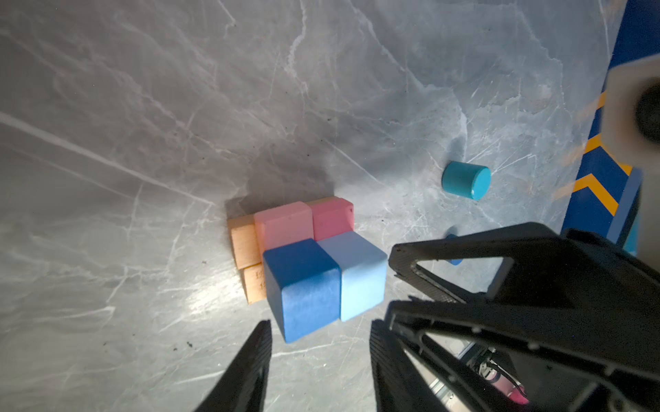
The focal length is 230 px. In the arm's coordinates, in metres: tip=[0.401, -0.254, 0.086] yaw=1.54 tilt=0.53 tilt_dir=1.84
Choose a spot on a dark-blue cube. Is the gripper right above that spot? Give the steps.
Dark-blue cube: pixel (301, 271)
Spot straight below the gripper: (305, 313)
Error right in the image ≈ 0.001 m
Error up in the image ≈ 0.017 m
Image right, in the arm's axes = (cos(yaw), sin(yaw)) = (cos(1.54), sin(1.54)) = (0.031, 1.000)
Image up, in the arm's axes = (-sin(yaw), cos(yaw)) = (-1.000, 0.031)
Move = error right × image right + error up × image up = 0.001 × (0.031, 1.000) + 0.017 × (-1.000, 0.031) = (-0.017, 0.002) m
Goal = tip + move = (0.401, -0.254) + (-0.017, 0.002) = (0.384, -0.252) m
Length of the move = √((-0.017)² + 0.002²) = 0.017 m
Lined up (within 0.02 m)? 0.017 < 0.02, so yes
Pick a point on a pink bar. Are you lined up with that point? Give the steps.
Pink bar: pixel (283, 225)
Spot straight below the gripper: (305, 313)
Error right in the image ≈ 0.002 m
Error up in the image ≈ 0.029 m
Image right, in the arm's axes = (cos(yaw), sin(yaw)) = (cos(1.54), sin(1.54)) = (0.031, 1.000)
Image up, in the arm's axes = (-sin(yaw), cos(yaw)) = (-1.000, 0.031)
Move = error right × image right + error up × image up = 0.002 × (0.031, 1.000) + 0.029 × (-1.000, 0.031) = (-0.029, 0.003) m
Goal = tip + move = (0.401, -0.254) + (-0.029, 0.003) = (0.372, -0.251) m
Length of the move = √((-0.029)² + 0.003²) = 0.029 m
Lined up (within 0.02 m)? 0.029 ≥ 0.02, so no
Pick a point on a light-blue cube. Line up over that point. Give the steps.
Light-blue cube: pixel (361, 259)
Spot straight below the gripper: (305, 313)
Error right in the image ≈ 0.034 m
Error up in the image ≈ 0.015 m
Image right, in the arm's axes = (cos(yaw), sin(yaw)) = (cos(1.54), sin(1.54)) = (0.031, 1.000)
Image up, in the arm's axes = (-sin(yaw), cos(yaw)) = (-1.000, 0.031)
Move = error right × image right + error up × image up = 0.034 × (0.031, 1.000) + 0.015 × (-1.000, 0.031) = (-0.014, 0.034) m
Goal = tip + move = (0.401, -0.254) + (-0.014, 0.034) = (0.387, -0.220) m
Length of the move = √((-0.014)² + 0.034²) = 0.037 m
Lined up to begin with (within 0.02 m)? 0.037 ≥ 0.02, so no
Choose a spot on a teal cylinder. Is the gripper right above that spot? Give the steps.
Teal cylinder: pixel (466, 178)
Spot straight below the gripper: (305, 313)
Error right in the image ≈ 0.181 m
Error up in the image ≈ 0.032 m
Image right, in the arm's axes = (cos(yaw), sin(yaw)) = (cos(1.54), sin(1.54)) = (0.031, 1.000)
Image up, in the arm's axes = (-sin(yaw), cos(yaw)) = (-1.000, 0.031)
Move = error right × image right + error up × image up = 0.181 × (0.031, 1.000) + 0.032 × (-1.000, 0.031) = (-0.026, 0.182) m
Goal = tip + move = (0.401, -0.254) + (-0.026, 0.182) = (0.375, -0.072) m
Length of the move = √((-0.026)² + 0.182²) = 0.184 m
Lined up (within 0.02 m)? 0.184 ≥ 0.02, so no
